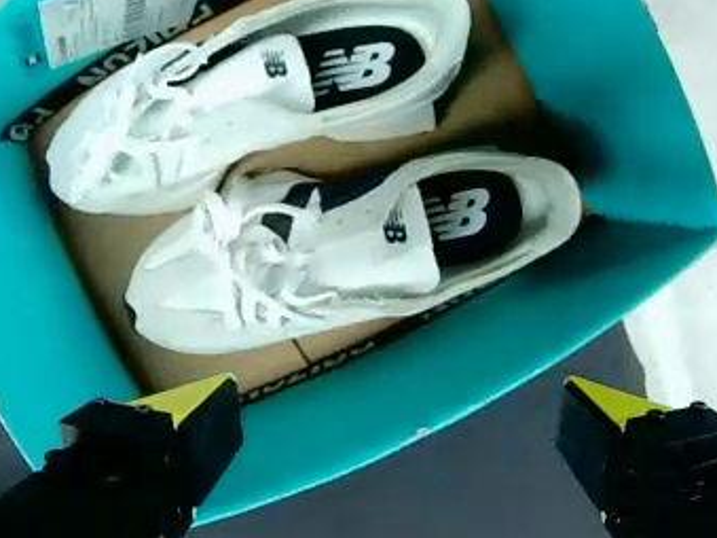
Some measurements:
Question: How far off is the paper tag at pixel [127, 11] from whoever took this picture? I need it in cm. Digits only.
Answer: 22.0

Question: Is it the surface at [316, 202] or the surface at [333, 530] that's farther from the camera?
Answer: surface at [333, 530]

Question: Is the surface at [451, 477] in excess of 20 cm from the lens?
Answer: yep

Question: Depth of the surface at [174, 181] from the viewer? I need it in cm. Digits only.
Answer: 24.9

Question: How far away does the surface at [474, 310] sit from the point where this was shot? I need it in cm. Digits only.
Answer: 29.1

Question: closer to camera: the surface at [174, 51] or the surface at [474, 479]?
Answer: surface at [174, 51]

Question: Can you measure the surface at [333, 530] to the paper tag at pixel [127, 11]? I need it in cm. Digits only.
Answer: 44.2

